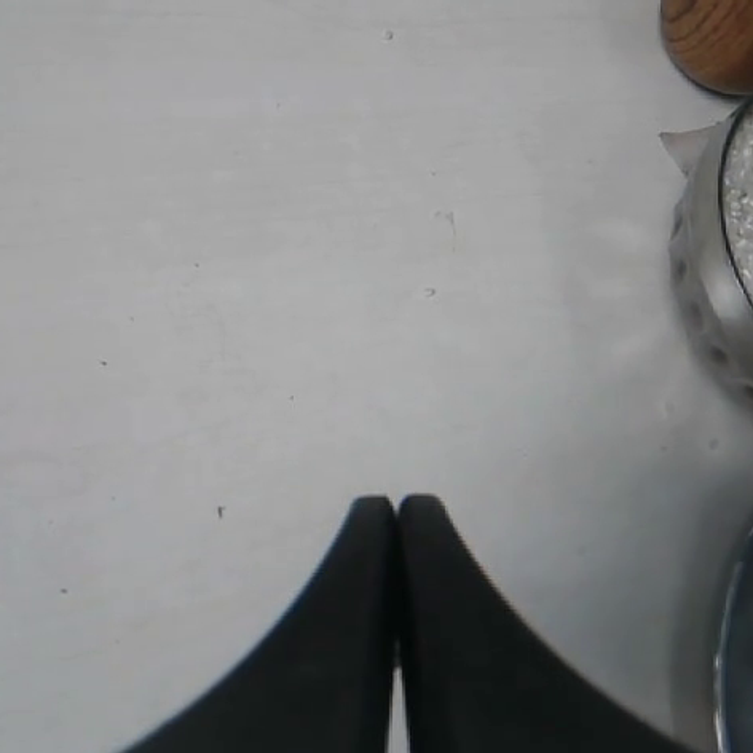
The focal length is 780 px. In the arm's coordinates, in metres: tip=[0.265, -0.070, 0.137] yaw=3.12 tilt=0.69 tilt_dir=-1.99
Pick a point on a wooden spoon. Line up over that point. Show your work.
Wooden spoon: at (734, 47)
Where the gripper would land: (254, 559)
Error right in the image ≈ 0.189 m
Error up in the image ≈ 0.211 m
Image right, in the arm's axes = (cos(yaw), sin(yaw)) = (cos(3.12), sin(3.12)) = (-1.000, 0.022)
Image up, in the arm's axes = (-sin(yaw), cos(yaw)) = (-0.022, -1.000)
Move = error right × image right + error up × image up = 0.189 × (-1.000, 0.022) + 0.211 × (-0.022, -1.000) = (-0.194, -0.207) m
New position = tip + move = (0.265, -0.070) + (-0.194, -0.207) = (0.071, -0.277) m
Distance to move = √((-0.194)² + (-0.207)²) = 0.284 m
Lined up before the move (within 0.02 m)? 0.284 ≥ 0.02, so no
